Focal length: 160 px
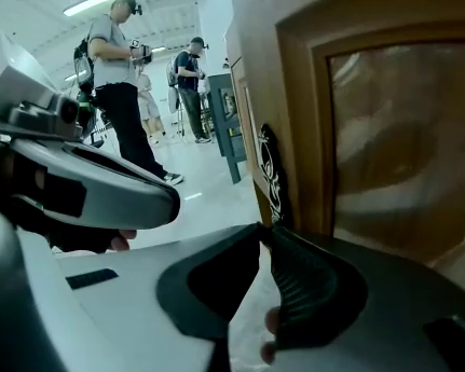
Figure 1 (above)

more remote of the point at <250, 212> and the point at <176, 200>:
point at <250, 212>
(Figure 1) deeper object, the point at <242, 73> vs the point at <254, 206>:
point at <254, 206>
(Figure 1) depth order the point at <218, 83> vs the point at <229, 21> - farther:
point at <229, 21>
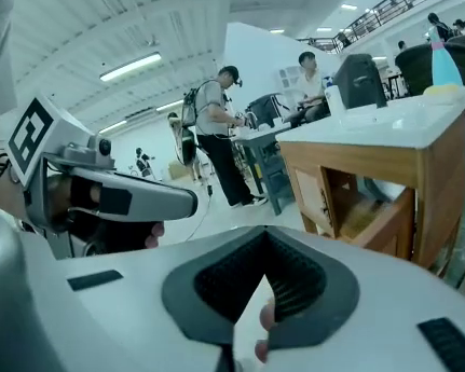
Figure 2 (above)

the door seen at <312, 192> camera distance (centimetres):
55.5
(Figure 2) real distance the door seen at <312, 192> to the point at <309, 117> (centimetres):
122.9
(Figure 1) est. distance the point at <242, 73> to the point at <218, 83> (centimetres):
75.3
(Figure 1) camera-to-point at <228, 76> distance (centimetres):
85.0
